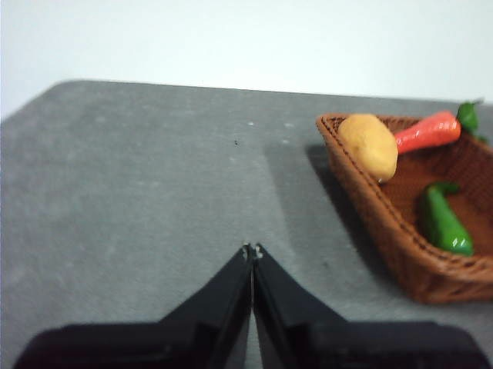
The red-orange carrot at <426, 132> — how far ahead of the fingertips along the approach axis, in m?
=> The red-orange carrot at <426, 132> is 0.319 m ahead.
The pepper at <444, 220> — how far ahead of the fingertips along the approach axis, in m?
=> The pepper at <444, 220> is 0.165 m ahead.
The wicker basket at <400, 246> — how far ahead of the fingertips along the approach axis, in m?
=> The wicker basket at <400, 246> is 0.102 m ahead.
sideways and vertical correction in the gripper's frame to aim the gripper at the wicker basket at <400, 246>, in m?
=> Go 0.105 m to the right and 0.056 m down.
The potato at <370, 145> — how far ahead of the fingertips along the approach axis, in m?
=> The potato at <370, 145> is 0.256 m ahead.
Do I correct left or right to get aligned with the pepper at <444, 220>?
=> Pretty sure it's right.
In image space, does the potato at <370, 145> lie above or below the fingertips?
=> The potato at <370, 145> appears above the fingertips in the shot.
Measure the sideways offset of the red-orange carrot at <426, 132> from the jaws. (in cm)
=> Close to 21.7 cm to the right.
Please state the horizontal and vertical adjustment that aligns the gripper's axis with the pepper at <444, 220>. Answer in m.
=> In the tool frame, pointing the fingers straight at the pepper at <444, 220> calls for a shift of 0.169 m to the right and 0.066 m down.
